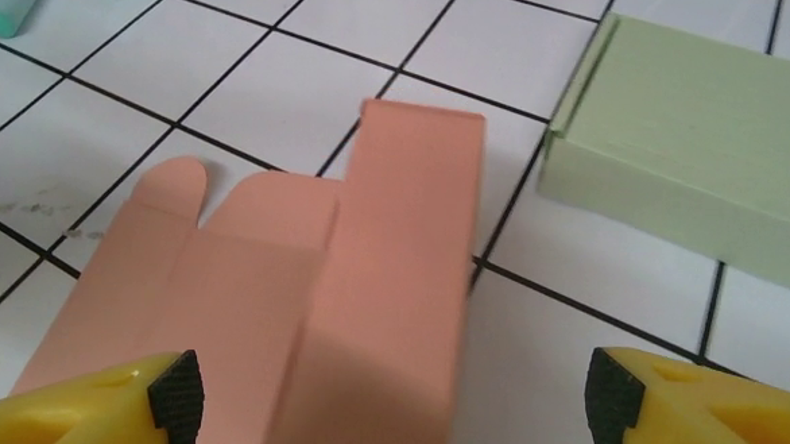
1. Point to a folded green box, then give the depth in centimeters.
<699, 142>, 23.9cm
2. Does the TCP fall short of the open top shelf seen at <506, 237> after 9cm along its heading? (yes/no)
I can't see the open top shelf here.
